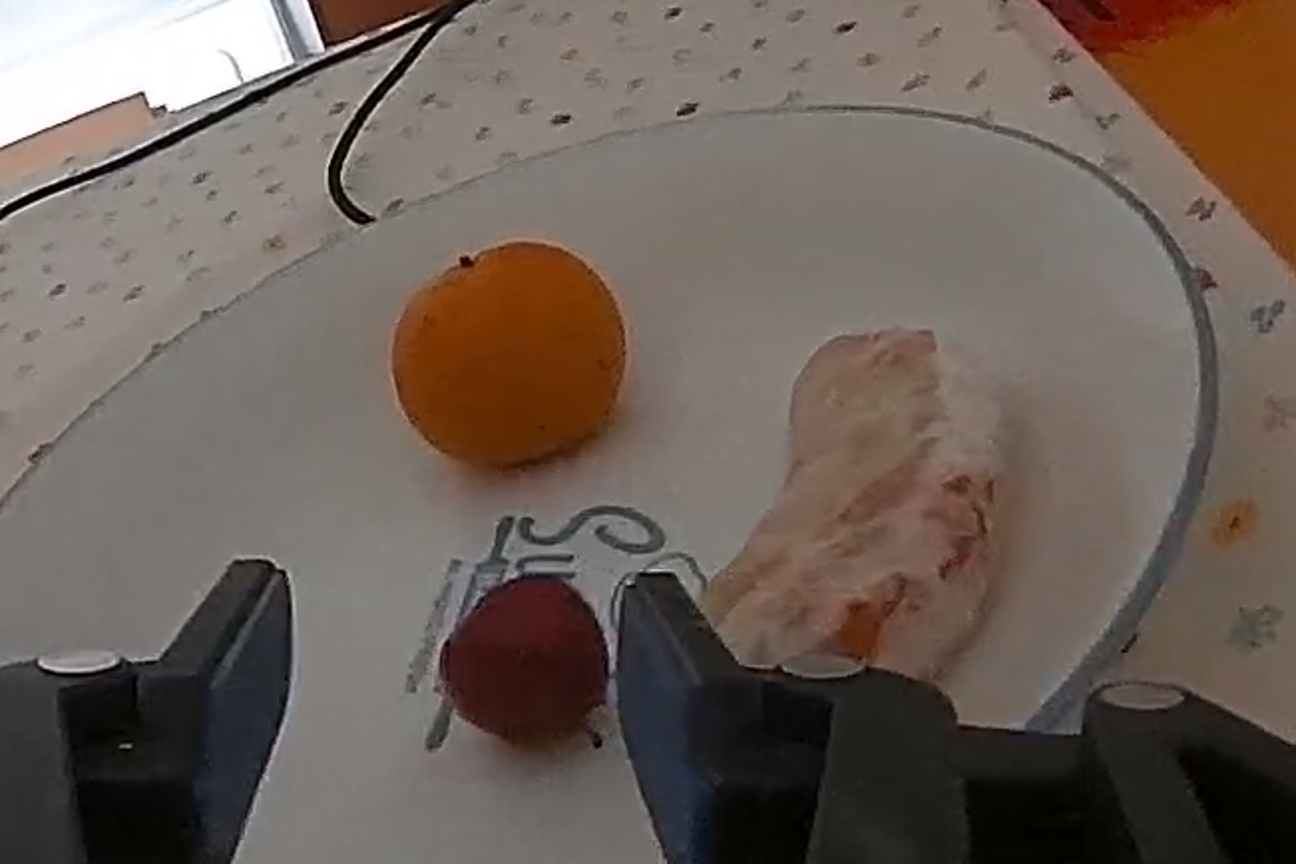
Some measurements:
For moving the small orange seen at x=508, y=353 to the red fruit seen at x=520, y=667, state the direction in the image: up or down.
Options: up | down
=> down
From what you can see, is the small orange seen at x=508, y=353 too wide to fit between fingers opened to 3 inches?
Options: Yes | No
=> No
